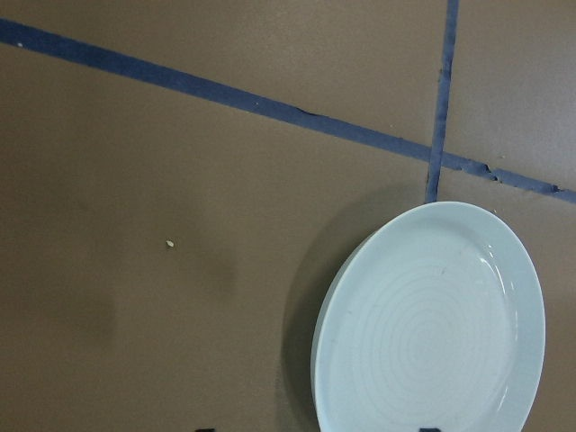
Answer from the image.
What is the depth value of pixel (330,310) in cm? Digits only.
=> 23.5
please estimate depth for pixel (237,75)
I need it in cm. Digits only.
=> 21.7
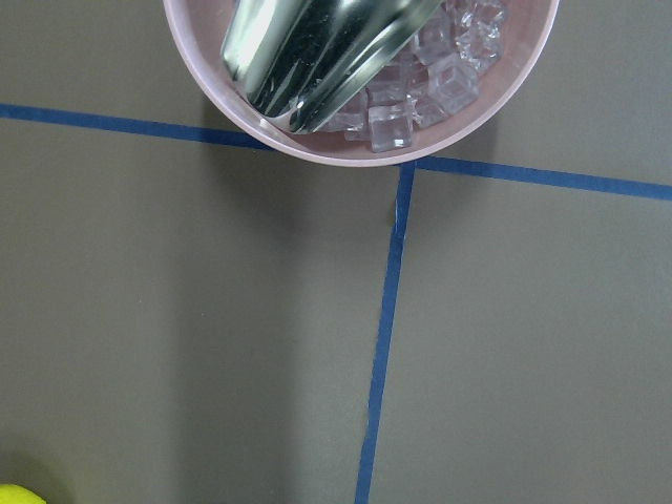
What is the depth value of pixel (142,123) in cm? Digits only.
=> 34.8
please estimate depth for pixel (76,195)
I need it in cm. Digits only.
=> 35.3
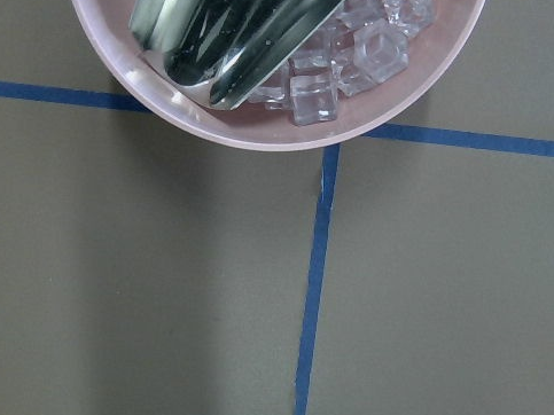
What is the depth value of pixel (540,229) in cm? Digits only.
=> 35.6
please estimate depth for pixel (121,401)
I need it in cm. Digits only.
=> 37.3
